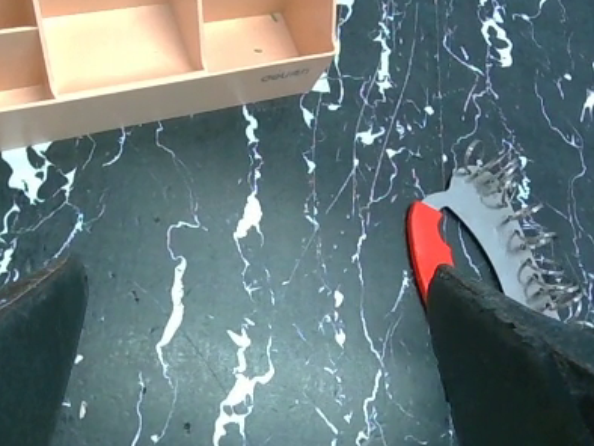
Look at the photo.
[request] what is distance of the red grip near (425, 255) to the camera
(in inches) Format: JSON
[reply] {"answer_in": 14.2}
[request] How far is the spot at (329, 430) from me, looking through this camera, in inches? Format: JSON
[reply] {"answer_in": 12.3}
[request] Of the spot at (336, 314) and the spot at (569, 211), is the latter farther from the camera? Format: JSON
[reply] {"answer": true}
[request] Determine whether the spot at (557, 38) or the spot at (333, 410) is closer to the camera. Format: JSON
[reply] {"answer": "spot at (333, 410)"}
